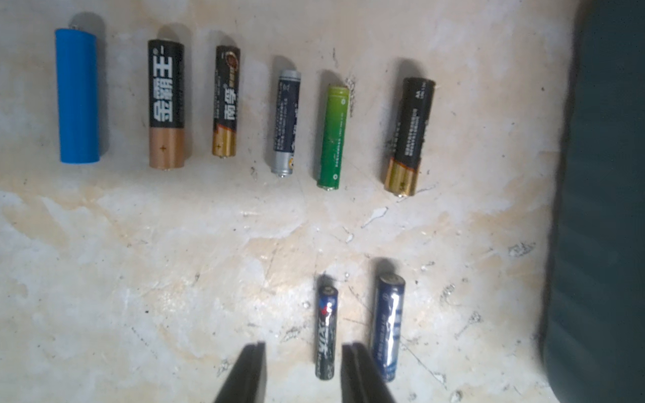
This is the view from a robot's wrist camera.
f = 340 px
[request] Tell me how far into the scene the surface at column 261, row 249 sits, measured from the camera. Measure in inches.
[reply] approx. 6.4in
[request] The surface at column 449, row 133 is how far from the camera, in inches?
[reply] approx. 6.4in
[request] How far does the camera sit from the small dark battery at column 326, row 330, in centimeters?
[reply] approx. 16.9cm
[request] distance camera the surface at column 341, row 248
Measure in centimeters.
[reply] approx. 16.9cm
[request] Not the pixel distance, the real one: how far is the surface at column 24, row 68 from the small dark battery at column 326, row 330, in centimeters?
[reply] approx. 17.0cm
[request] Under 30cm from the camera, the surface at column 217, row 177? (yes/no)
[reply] yes
